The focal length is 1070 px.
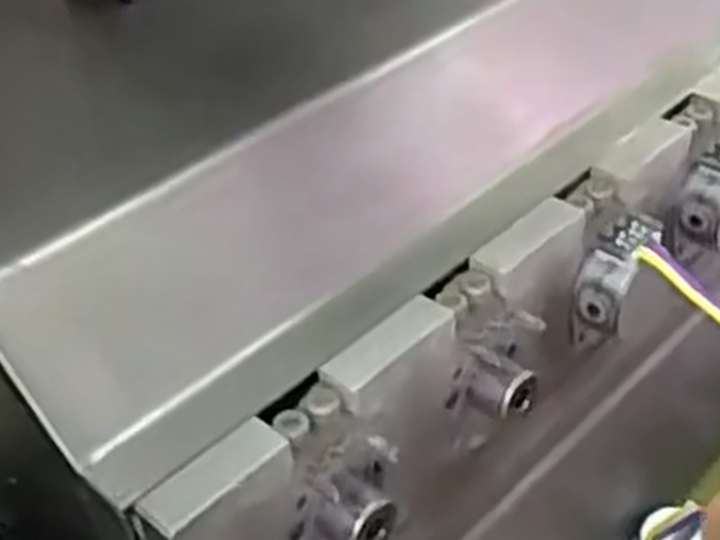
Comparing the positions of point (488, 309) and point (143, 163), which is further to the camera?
point (143, 163)

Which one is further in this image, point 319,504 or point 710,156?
point 710,156

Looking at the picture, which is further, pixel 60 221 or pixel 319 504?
pixel 60 221

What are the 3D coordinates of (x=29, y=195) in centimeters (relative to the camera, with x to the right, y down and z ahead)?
(-10.1, -2.3, 33.3)

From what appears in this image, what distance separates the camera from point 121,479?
192mm

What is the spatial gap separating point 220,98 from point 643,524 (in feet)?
0.62

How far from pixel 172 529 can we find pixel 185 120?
0.18 m

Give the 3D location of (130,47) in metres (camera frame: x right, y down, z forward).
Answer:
(-0.068, -0.067, 0.321)

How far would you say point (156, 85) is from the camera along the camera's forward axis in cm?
32.7

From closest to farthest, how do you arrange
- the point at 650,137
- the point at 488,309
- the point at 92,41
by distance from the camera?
the point at 488,309 < the point at 650,137 < the point at 92,41

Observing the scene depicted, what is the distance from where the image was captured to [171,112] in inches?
12.98

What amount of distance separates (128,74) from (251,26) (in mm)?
41

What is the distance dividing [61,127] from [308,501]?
0.570ft

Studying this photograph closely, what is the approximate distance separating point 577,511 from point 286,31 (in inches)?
7.03

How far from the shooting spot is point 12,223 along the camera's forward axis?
1.094 feet

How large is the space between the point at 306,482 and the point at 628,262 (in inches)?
3.61

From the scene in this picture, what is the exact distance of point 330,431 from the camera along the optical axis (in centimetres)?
20.2

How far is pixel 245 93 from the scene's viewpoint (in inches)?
12.92

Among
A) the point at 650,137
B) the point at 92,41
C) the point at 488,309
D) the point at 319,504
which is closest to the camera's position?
the point at 319,504

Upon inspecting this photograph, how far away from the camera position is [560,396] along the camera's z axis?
0.27m

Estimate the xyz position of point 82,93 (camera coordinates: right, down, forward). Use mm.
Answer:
(-84, -53, 326)

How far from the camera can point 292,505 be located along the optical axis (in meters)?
0.20

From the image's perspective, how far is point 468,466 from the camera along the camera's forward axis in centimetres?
24.8
